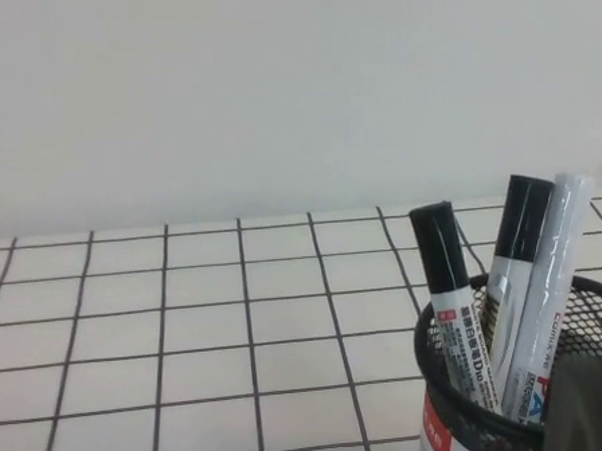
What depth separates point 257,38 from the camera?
49.9cm

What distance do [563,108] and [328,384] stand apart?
0.267 m

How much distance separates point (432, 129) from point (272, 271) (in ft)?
0.482

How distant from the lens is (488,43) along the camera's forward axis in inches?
20.47

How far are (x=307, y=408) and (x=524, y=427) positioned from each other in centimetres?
17.1

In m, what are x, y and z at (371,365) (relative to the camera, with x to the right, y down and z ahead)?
(0.037, 0.075, 0.428)

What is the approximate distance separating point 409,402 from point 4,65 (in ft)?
1.002

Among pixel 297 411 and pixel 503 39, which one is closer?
pixel 297 411

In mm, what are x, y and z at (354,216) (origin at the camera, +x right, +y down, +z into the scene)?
(37, -6, 568)

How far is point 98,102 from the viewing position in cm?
51.1

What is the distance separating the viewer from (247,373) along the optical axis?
1.401 ft

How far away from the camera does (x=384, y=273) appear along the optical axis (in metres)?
0.506

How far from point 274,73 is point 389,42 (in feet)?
0.242

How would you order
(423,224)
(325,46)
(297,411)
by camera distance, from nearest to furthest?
1. (423,224)
2. (297,411)
3. (325,46)

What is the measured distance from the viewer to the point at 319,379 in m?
0.421

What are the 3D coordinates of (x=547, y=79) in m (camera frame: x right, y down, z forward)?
(0.163, -0.096, 0.540)

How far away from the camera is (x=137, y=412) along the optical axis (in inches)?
15.92

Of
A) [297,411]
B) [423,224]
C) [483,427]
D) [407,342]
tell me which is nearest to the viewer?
[483,427]

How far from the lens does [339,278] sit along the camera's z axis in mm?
502

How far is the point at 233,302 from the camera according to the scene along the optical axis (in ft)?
1.590

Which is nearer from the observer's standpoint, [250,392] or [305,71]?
[250,392]

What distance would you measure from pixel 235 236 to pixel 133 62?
0.432ft

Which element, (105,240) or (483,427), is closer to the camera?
(483,427)
